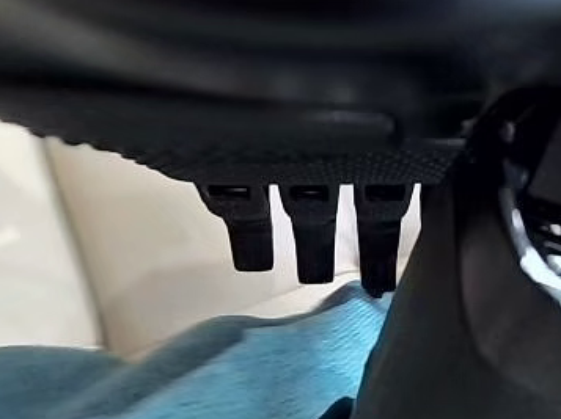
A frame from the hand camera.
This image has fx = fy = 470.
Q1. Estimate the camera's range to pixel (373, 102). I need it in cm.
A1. Somewhere near 6.2 cm.

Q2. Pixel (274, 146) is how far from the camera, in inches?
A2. It's about 2.7 in away.

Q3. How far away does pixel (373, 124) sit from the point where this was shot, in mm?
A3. It's roughly 64 mm from the lens.

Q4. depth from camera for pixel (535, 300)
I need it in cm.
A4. Its depth is about 5.7 cm.

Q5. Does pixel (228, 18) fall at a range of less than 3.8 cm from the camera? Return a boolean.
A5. False

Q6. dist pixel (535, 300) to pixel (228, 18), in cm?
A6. I get 5.1 cm.

